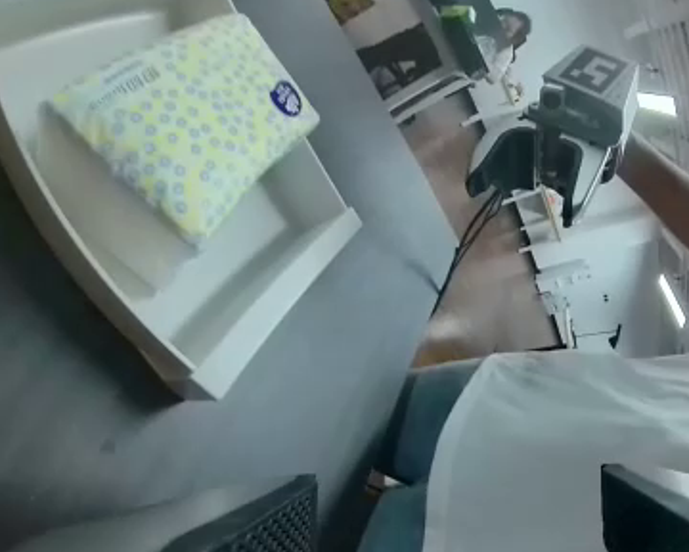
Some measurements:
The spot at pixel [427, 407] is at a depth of 12.2 in.
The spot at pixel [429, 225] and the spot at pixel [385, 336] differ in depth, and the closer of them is the spot at pixel [385, 336].
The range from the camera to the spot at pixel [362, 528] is 8.8 in.
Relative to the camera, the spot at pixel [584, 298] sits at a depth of 136.6 in.
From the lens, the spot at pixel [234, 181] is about 5.7 in away.
